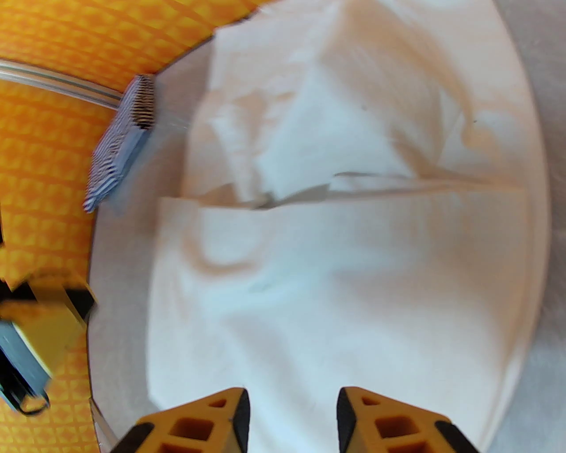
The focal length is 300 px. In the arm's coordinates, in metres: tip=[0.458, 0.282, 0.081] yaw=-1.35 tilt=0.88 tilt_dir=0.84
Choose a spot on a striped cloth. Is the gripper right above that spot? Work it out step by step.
Striped cloth: pixel (126, 134)
Spot straight below the gripper: (369, 351)
Gap right in the picture ≈ -0.346 m
Gap up in the picture ≈ 0.272 m
Picture right, in the arm's axes = (cos(yaw), sin(yaw)) = (cos(-1.35), sin(-1.35)) = (0.219, -0.976)
Picture up, in the arm's axes = (-sin(yaw), cos(yaw)) = (0.976, 0.219)
Move = gap right × picture right + gap up × picture up = -0.346 × (0.219, -0.976) + 0.272 × (0.976, 0.219) = (0.190, 0.397) m
Target = tip + move = (0.458, 0.282) + (0.190, 0.397) = (0.648, 0.679) m
Distance to move = √(0.190² + 0.397²) = 0.440 m
Lined up (within 0.02 m)? 0.440 ≥ 0.02, so no
